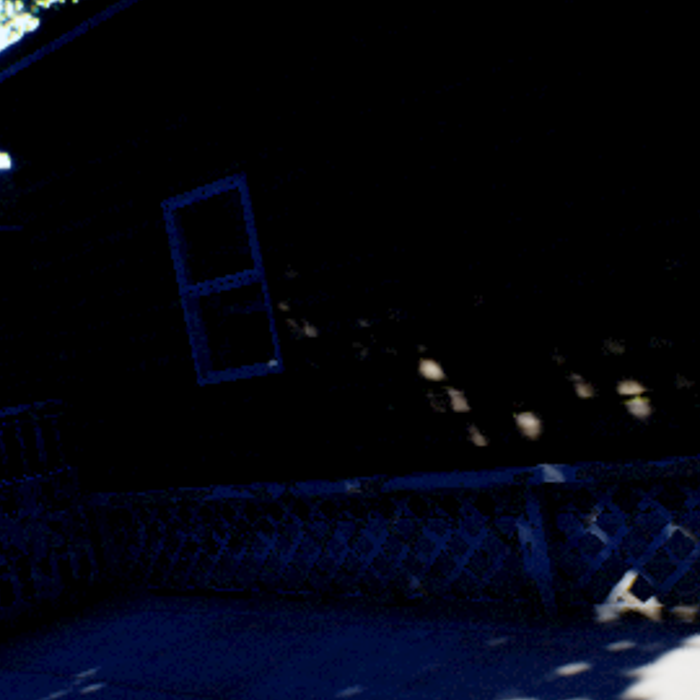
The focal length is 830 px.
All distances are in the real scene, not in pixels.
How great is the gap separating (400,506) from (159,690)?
6.85 feet

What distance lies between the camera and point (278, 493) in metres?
6.82

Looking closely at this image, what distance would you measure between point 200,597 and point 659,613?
449cm

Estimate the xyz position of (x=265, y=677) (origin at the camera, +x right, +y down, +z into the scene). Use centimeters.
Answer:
(-53, 221, 551)

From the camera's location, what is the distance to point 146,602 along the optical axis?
26.7 feet

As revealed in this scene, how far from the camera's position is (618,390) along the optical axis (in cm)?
495

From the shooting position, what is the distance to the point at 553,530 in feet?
17.9

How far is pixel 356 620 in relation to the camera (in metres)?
6.27

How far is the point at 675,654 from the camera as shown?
4.44 metres

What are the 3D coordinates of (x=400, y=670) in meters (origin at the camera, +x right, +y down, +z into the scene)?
(0.35, 2.05, 5.13)

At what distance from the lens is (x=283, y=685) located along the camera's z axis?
530cm

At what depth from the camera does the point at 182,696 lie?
217 inches

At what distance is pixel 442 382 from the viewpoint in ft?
19.0

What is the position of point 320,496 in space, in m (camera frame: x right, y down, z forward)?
(-0.20, 1.22, 6.78)
